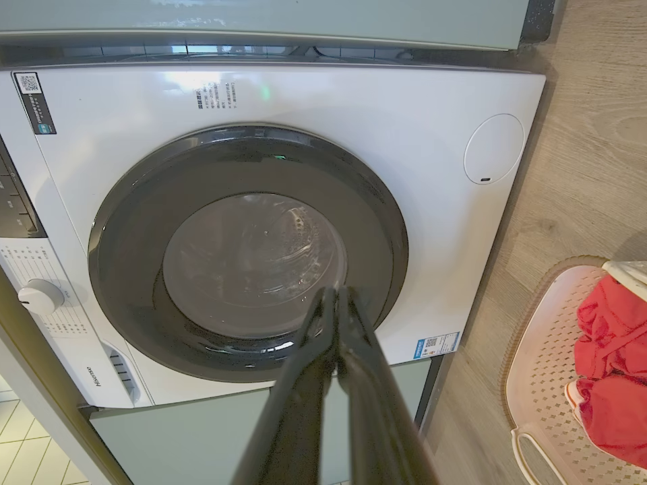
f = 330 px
camera-to-surface at [635, 301] distance (centimeters) = 33.9
nearer to lens (the surface at [73, 345] / the surface at [51, 191]) = surface at [51, 191]
the surface at [599, 122] distance from viewpoint (centimeters) = 44.8
the surface at [3, 27] z distance from camera (centimeters) = 35.6
range to the surface at [18, 24] (centimeters) = 35.8
the surface at [198, 201] distance from viewpoint (centimeters) = 47.0
